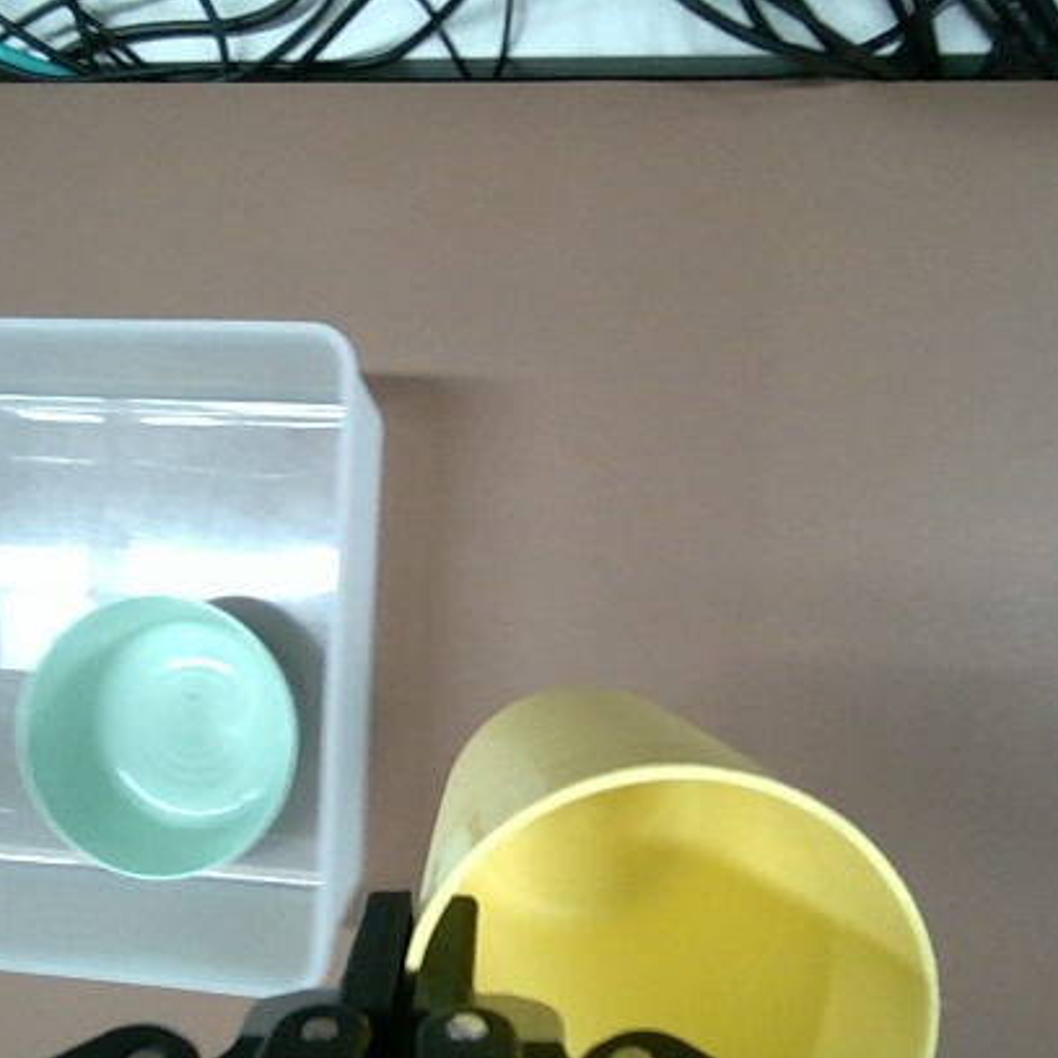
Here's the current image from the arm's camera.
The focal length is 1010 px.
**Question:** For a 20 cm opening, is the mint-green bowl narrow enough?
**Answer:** Yes

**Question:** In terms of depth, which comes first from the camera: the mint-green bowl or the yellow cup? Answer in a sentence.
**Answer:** Of the two, the mint-green bowl and the yellow cup, the one nearest the camera is the yellow cup.

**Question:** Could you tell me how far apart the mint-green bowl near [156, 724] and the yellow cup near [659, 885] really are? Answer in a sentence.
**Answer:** In the real scene, the mint-green bowl near [156, 724] and the yellow cup near [659, 885] are separated by 31.2 cm, point to point.

